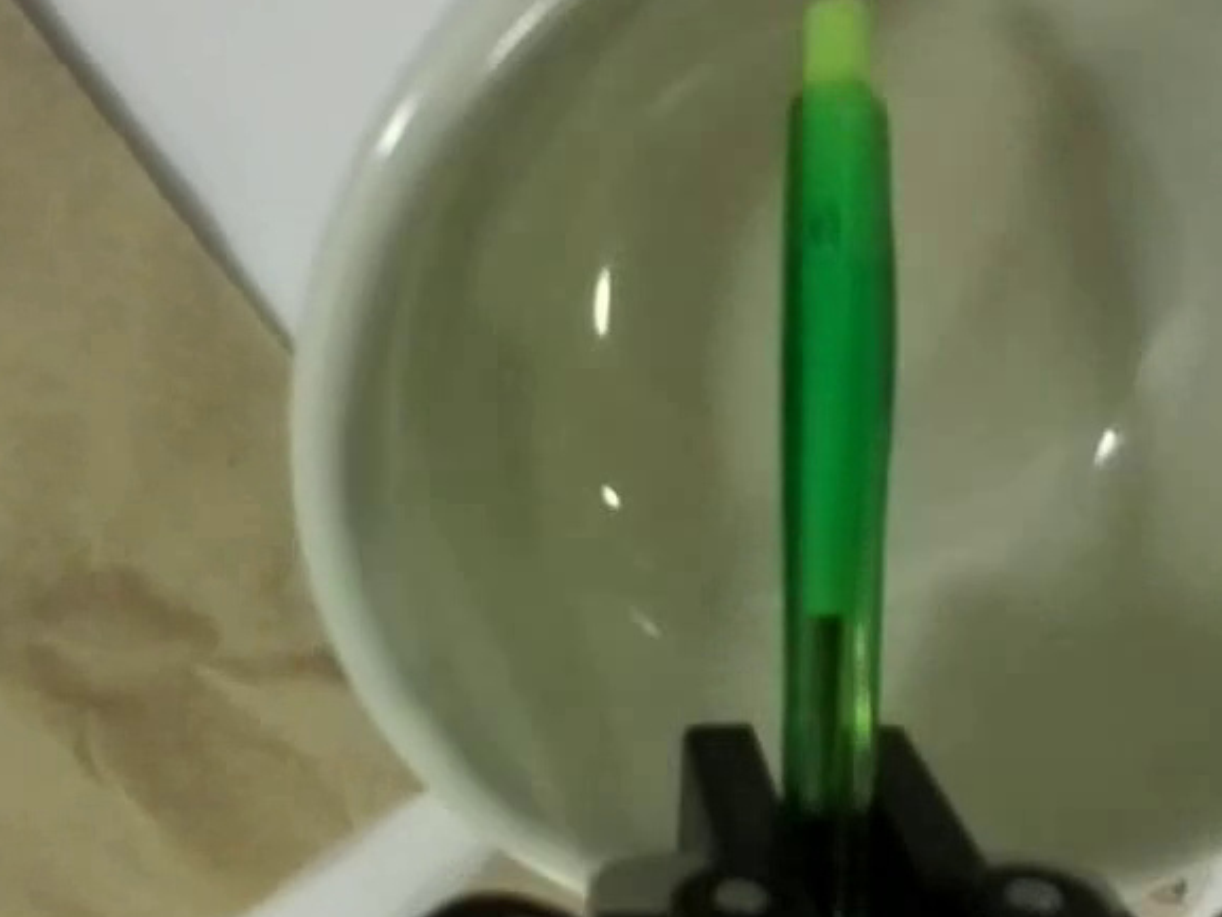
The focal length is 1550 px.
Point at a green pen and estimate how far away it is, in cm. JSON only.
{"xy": [839, 318], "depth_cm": 14.9}
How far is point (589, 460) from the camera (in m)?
0.207
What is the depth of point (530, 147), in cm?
17.6
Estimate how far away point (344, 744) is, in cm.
23.8
